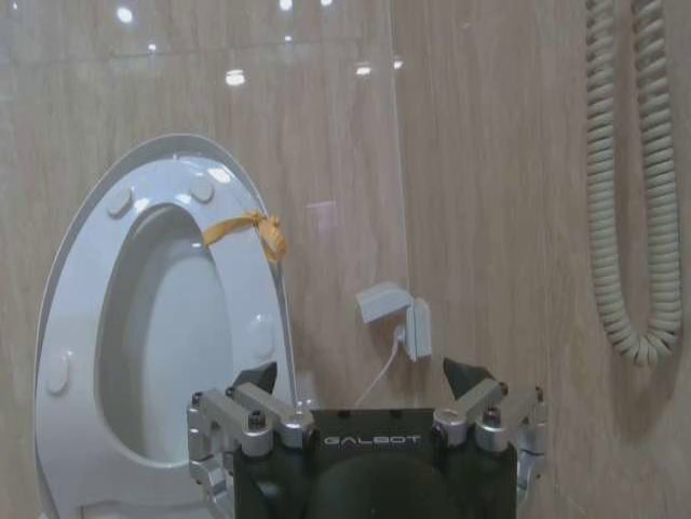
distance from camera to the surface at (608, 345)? Depth: 0.322 m.
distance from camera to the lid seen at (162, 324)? Depth: 0.593 m.
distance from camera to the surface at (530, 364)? Depth: 0.447 m.
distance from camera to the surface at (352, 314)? Depth: 0.860 m.
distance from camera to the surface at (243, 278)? Depth: 0.526 m.
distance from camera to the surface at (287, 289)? Depth: 0.851 m.
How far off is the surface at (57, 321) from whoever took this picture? About 0.503 m from the camera.
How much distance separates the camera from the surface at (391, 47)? Around 0.901 m.
